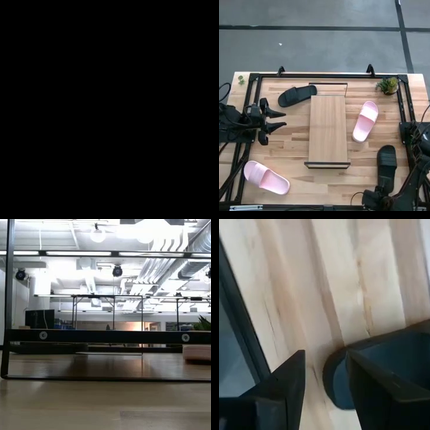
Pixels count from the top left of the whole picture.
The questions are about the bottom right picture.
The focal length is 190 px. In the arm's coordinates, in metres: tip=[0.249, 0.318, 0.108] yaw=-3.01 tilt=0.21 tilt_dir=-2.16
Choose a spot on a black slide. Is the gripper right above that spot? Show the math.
Black slide: at (412, 362)
Spot straight below the gripper: (305, 320)
Gap right in the image: about 0.140 m
Gap up in the image: about -0.058 m
Image right, in the arm's axes = (cos(yaw), sin(yaw)) = (cos(-3.01), sin(-3.01)) = (-0.991, -0.131)
Image up, in the arm's axes = (-sin(yaw), cos(yaw)) = (0.131, -0.991)
Move = gap right * image right + gap up * image up = 0.140 * (-0.991, -0.131) + (-0.058) * (0.131, -0.991) = (-0.146, 0.039) m
New position = tip + move = (0.249, 0.318) + (-0.146, 0.039) = (0.103, 0.357) m
Length of the move = sqrt((-0.146)^2 + 0.039^2) = 0.151 m
Lined up (within 0.02 m)? 0.151 >= 0.02, so no
